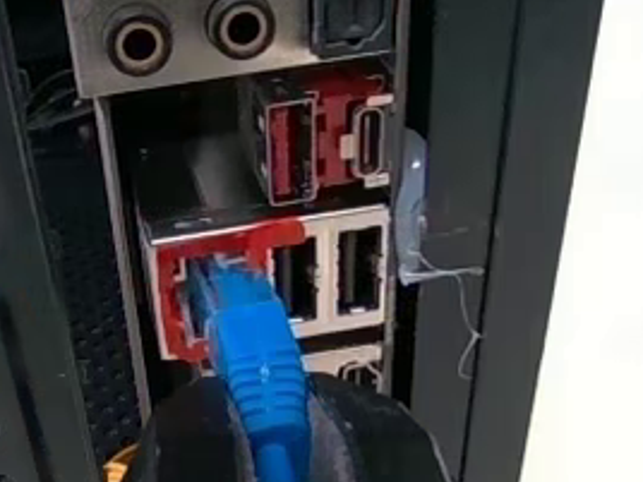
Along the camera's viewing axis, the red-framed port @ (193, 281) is 12.2 cm out.
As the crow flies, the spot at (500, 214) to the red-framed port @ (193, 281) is 4.5 cm.
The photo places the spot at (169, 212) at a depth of 12.3 cm.
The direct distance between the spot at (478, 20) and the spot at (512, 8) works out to 0.4 cm.
